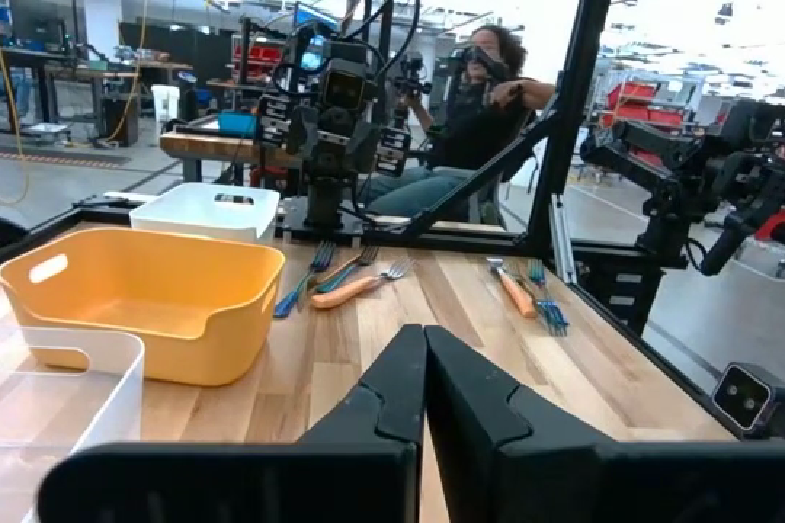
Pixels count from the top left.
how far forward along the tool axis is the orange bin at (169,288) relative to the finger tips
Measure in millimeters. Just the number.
351

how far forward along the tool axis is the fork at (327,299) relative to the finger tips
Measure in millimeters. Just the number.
398

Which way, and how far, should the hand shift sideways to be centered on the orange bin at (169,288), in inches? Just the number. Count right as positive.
-9.2

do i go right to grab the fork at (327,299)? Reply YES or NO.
NO.

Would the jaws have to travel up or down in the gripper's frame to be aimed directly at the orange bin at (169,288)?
down

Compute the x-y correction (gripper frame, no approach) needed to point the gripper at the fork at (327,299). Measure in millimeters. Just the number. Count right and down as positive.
-76, 167

